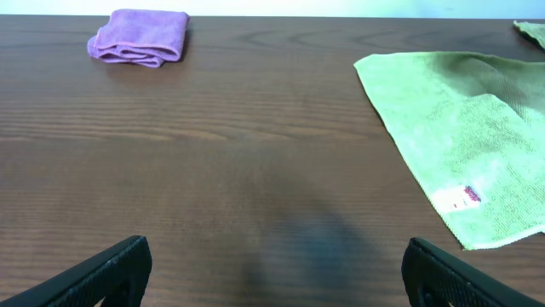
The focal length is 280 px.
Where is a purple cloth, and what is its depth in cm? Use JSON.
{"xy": [139, 38], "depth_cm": 40.3}
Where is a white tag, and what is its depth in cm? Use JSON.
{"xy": [458, 199], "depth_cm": 26.2}
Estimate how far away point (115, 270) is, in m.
0.08
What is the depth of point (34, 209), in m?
0.25
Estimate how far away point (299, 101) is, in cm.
36.1
